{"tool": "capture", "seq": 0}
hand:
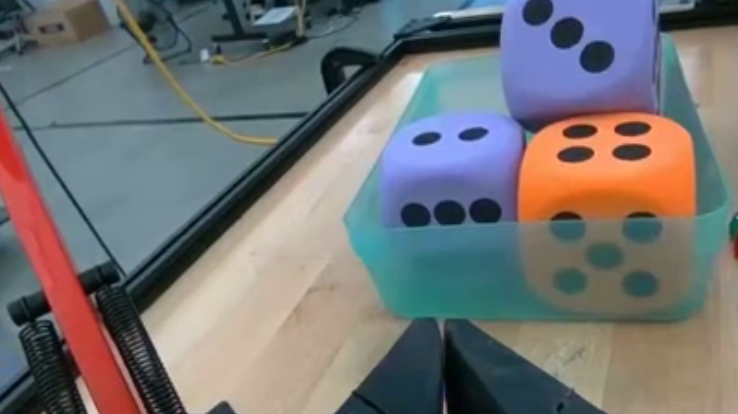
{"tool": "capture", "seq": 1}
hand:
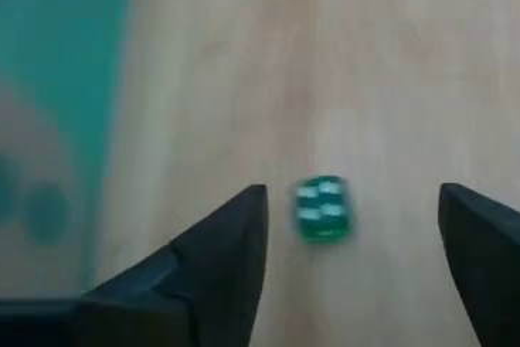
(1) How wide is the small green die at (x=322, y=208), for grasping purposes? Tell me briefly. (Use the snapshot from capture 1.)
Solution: About 15 millimetres.
